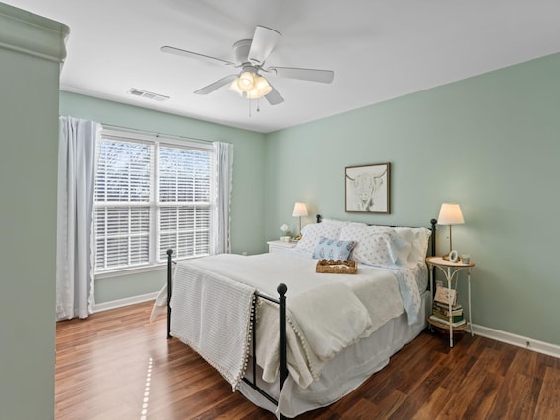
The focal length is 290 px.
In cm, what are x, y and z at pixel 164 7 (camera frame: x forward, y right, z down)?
(203, -77, -137)

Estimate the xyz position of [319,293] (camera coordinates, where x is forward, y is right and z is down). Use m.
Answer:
(2.07, 0.28, 0.59)

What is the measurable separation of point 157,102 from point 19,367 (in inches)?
153

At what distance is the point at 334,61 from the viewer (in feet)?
8.80

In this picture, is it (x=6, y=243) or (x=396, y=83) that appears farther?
(x=396, y=83)

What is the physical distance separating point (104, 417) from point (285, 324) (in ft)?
4.31

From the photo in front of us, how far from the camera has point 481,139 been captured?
2.90 metres

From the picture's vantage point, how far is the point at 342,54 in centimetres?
256

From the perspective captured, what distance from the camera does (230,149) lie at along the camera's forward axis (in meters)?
4.82

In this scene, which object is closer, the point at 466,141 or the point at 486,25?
the point at 486,25

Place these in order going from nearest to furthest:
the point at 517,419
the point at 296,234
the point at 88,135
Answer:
the point at 517,419
the point at 88,135
the point at 296,234

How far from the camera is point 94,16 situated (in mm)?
2129

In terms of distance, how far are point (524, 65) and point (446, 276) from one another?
2.14 meters

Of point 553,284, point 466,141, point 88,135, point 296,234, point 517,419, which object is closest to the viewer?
point 517,419

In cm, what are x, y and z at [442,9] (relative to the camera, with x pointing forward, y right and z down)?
(195, 110, -136)

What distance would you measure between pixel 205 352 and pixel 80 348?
1.34 metres

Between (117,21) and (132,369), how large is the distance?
105 inches

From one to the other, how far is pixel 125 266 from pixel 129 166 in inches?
51.8

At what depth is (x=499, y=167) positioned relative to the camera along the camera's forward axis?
2.79 m

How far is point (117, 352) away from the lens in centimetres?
272

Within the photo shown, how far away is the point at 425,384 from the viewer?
216 centimetres

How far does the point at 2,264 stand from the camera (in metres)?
0.49

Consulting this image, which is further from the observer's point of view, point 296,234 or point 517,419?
point 296,234
